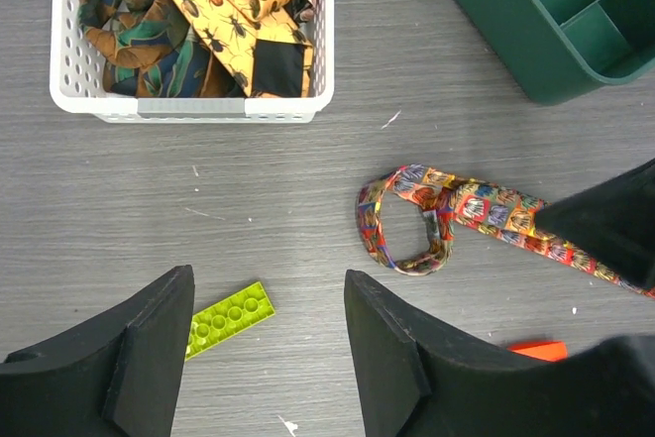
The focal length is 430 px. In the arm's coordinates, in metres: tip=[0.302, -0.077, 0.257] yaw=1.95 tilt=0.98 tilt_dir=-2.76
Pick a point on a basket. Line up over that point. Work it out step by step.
Basket: at (77, 61)
Going straight down, the gripper lands at: (268, 269)
Gap right in the image: about -0.154 m
Gap up in the image: about 0.167 m
Image right, in the arm's axes = (cos(yaw), sin(yaw)) = (cos(1.95), sin(1.95)) = (-0.370, 0.929)
Image up, in the arm's axes = (-sin(yaw), cos(yaw)) = (-0.929, -0.370)
Move = gap right * image right + gap up * image up = -0.154 * (-0.370, 0.929) + 0.167 * (-0.929, -0.370) = (-0.098, -0.205) m
Goal = tip + move = (0.302, -0.077) + (-0.098, -0.205) = (0.204, -0.282) m
Distance to move = sqrt((-0.098)^2 + (-0.205)^2) = 0.227 m
Already lined up (within 0.02 m)? 0.227 >= 0.02, so no
